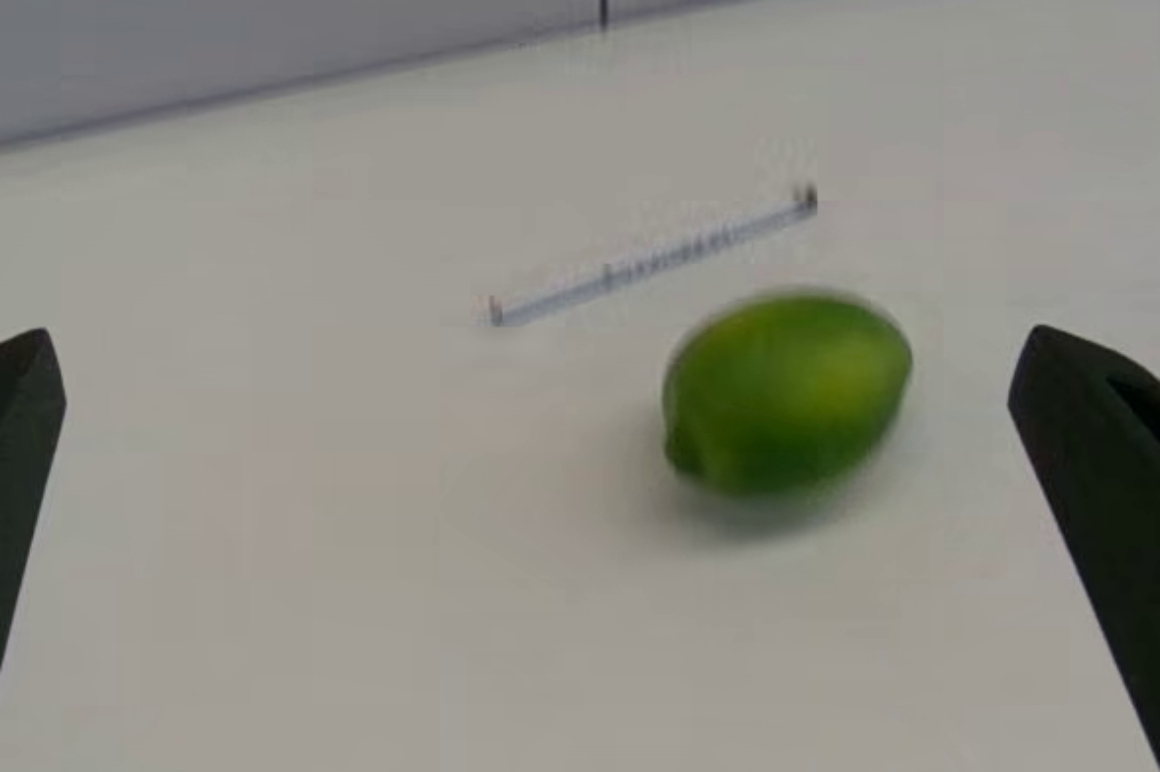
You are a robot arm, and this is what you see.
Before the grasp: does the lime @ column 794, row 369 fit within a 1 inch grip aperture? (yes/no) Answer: No.
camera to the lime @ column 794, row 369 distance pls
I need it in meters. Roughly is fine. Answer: 0.40
